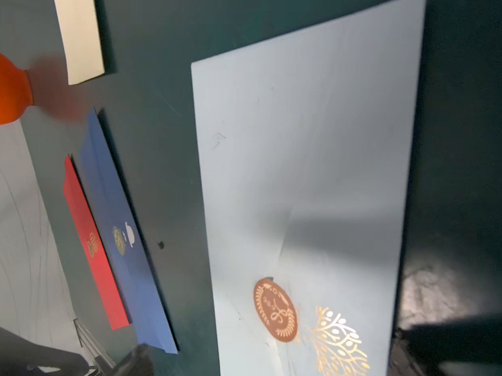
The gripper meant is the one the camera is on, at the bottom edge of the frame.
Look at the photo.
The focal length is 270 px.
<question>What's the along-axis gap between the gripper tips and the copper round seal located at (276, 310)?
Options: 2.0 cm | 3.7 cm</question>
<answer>3.7 cm</answer>
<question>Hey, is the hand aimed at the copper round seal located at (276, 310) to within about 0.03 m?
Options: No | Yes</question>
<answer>Yes</answer>
